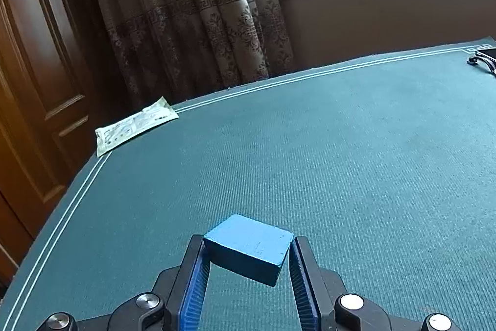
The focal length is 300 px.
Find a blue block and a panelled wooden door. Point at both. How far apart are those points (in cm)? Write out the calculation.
Blue block: at (249, 253), depth ≈ 10.2 cm
Panelled wooden door: at (2, 54), depth ≈ 73.0 cm
Difference in the image plane ≈ 93.8 cm
Depth difference = 73.0 - 10.2 = 62.8 cm
Straight-line distance = sqrt(difference in the image plane^2 + depth difference^2) = sqrt(93.8^2 + 62.8^2) = 112.9 cm
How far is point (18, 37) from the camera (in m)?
0.764
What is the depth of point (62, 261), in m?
0.247
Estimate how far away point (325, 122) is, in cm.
32.6
